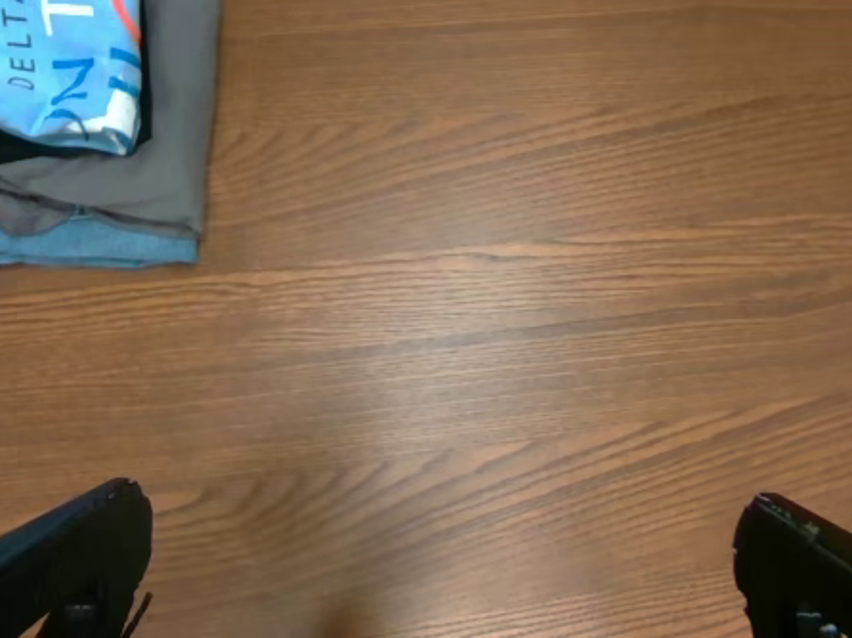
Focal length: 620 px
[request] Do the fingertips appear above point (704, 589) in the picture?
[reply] yes
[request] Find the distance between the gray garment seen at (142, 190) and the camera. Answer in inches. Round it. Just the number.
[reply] 18
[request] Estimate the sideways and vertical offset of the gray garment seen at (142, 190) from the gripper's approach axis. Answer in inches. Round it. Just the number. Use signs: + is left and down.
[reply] [+9, +2]
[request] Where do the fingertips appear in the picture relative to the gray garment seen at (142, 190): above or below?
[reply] below
